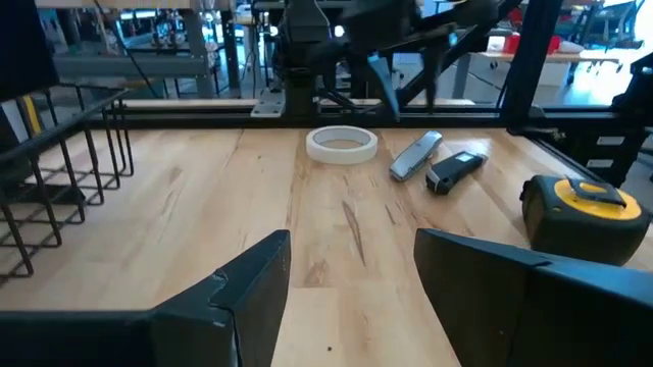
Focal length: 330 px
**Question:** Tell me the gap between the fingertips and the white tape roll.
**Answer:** Approximately 326 mm.

